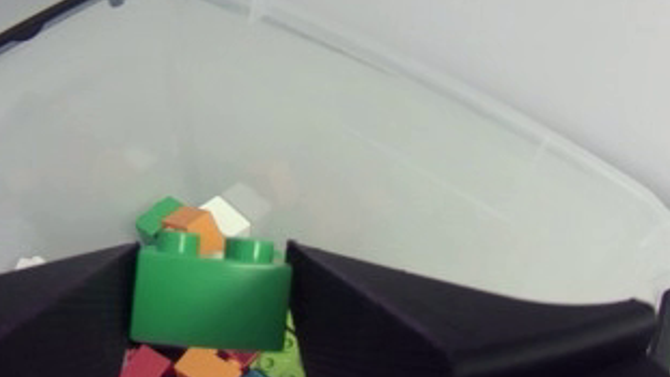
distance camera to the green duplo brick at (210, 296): 4.7 inches
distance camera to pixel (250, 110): 9.9 inches
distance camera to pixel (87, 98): 8.8 inches
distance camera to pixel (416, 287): 3.4 inches
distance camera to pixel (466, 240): 8.4 inches
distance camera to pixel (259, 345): 4.9 inches
